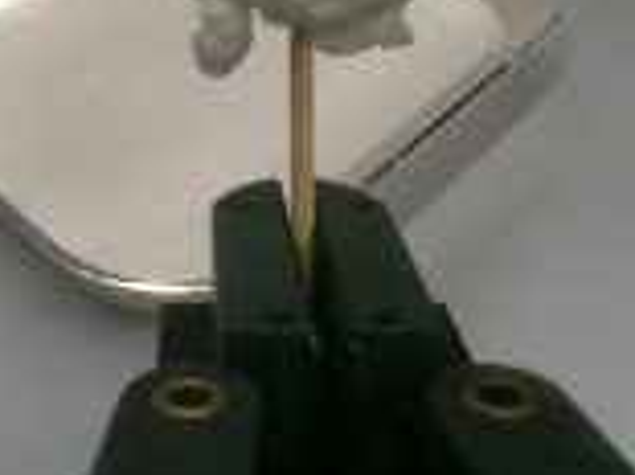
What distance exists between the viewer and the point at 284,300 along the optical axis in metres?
0.083

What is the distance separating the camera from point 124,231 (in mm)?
171

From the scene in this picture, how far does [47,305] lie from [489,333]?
83mm

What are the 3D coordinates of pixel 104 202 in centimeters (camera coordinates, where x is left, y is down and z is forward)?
(4.3, -0.7, 17.4)

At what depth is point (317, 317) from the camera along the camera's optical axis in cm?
9.0

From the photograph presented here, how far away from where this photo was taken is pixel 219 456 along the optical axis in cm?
6.5

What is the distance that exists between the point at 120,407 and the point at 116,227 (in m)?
0.106

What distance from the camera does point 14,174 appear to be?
175 mm

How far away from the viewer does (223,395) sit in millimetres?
72

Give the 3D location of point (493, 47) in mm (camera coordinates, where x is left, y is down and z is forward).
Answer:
(-42, -47, 225)

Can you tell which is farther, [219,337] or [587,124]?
[587,124]

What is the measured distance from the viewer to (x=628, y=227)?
198mm

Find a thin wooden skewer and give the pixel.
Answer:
(305, 112)

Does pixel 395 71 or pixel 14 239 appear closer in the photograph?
pixel 14 239

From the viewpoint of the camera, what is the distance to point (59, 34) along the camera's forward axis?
20.2 cm

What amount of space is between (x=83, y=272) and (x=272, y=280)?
68 mm

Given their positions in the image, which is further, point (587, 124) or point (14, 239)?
point (587, 124)

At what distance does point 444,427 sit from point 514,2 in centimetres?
18.1
